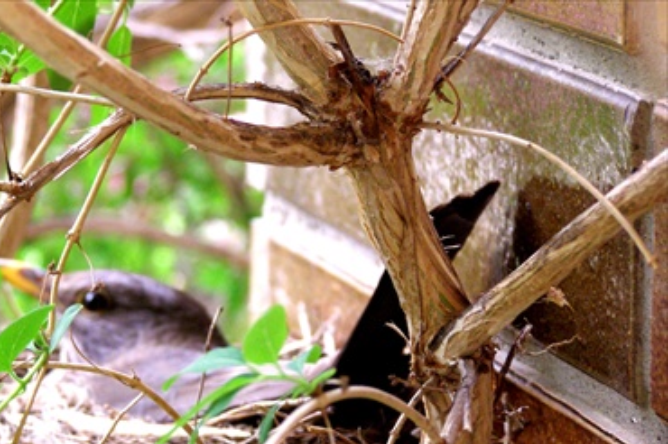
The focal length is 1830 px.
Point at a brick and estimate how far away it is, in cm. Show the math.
Location: (558, 203)
Endpoints: (522, 65), (623, 394)
Size in the image = sqrt((623 - 522)**2 + (394 - 65)**2) = 344 px
True size ~ 14.5 cm
Depth = focal length * true size / size in the image = 1830 * 14.5 / 344 = 77.1 cm
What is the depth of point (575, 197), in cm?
76.7
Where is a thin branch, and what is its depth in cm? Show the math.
Location: (562, 166)
Endpoints: (426, 123), (654, 260)
Size in the image = sqrt((654 - 426)**2 + (260 - 123)**2) = 266 px
True size ~ 9.7 cm
Depth = focal length * true size / size in the image = 1830 * 9.7 / 266 = 66.7 cm
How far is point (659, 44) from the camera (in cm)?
70.6
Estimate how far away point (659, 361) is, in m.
0.73
